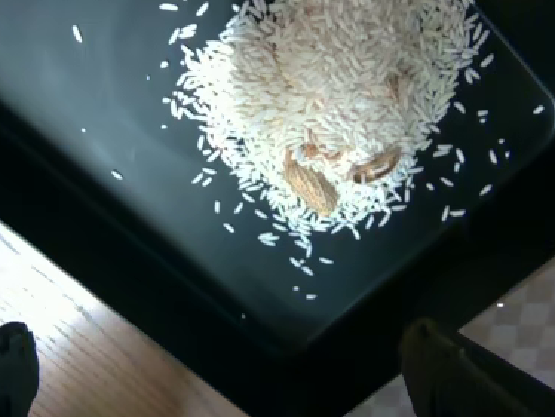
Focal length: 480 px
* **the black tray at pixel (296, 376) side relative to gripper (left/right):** Right.
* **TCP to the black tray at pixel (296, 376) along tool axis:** 9.1 centimetres.
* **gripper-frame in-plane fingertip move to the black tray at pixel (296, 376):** 3.8 centimetres to the right, 11.2 centimetres down.
